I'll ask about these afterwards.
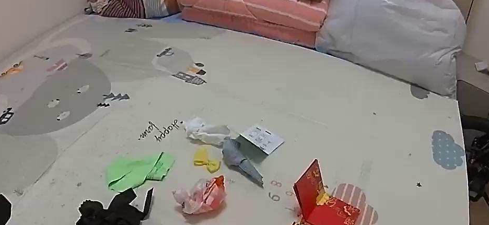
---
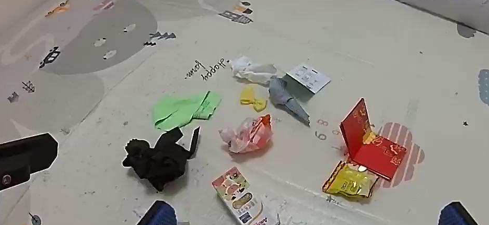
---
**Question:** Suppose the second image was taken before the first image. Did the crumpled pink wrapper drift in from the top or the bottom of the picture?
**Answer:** The top.

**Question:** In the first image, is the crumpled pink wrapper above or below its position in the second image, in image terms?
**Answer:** Below.

